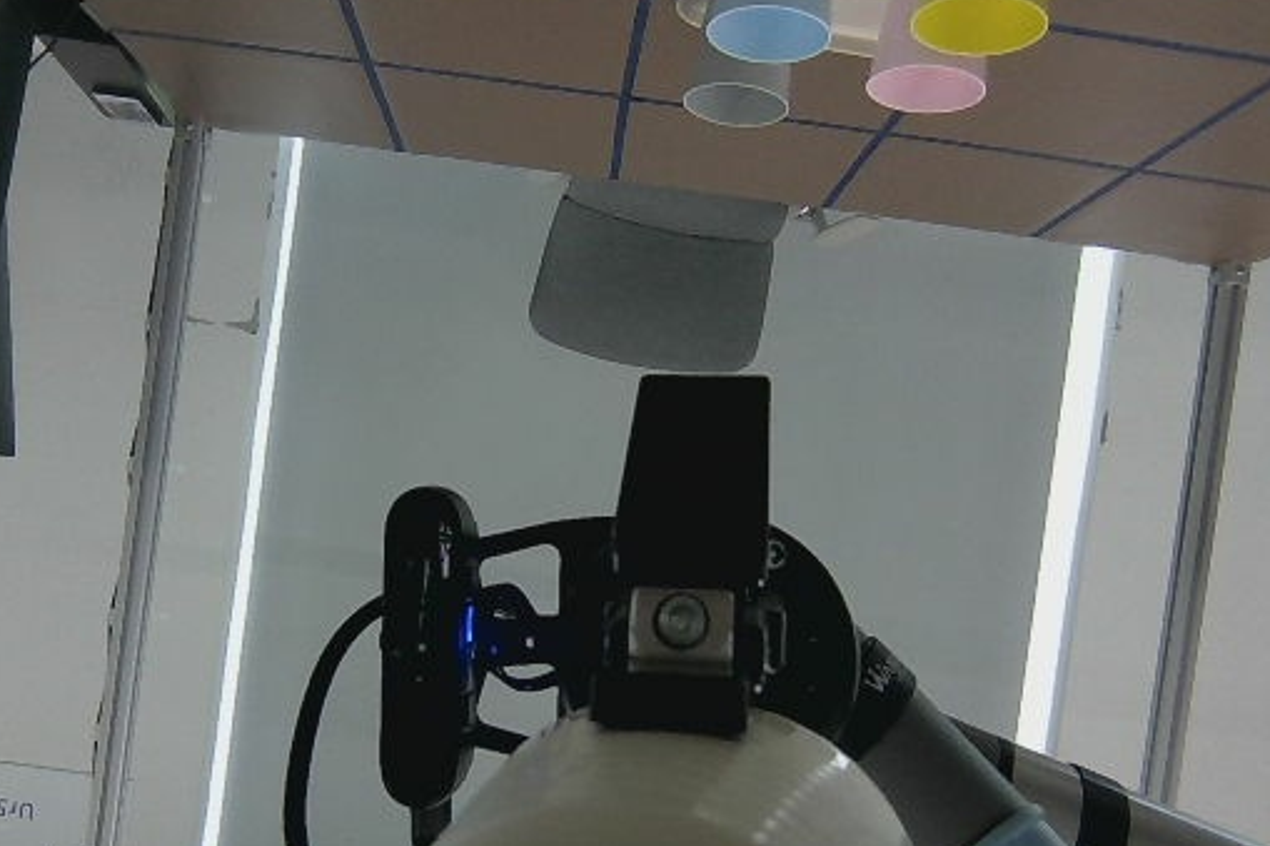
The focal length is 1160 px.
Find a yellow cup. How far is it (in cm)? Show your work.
Location: (984, 11)
Edge pixels: (916, 9), (1046, 9)
Size in the image = 1046 - 916 = 130 px
Actual size ≈ 7.0 cm
Distance from the camera = focal length · actual size / size in the image = 1160 · 7.0 / 130 = 62.5 cm
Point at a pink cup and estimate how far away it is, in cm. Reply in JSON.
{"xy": [911, 76], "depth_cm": 74.5}
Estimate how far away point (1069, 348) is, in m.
2.410
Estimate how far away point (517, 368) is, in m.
2.412
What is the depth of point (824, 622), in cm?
27.8
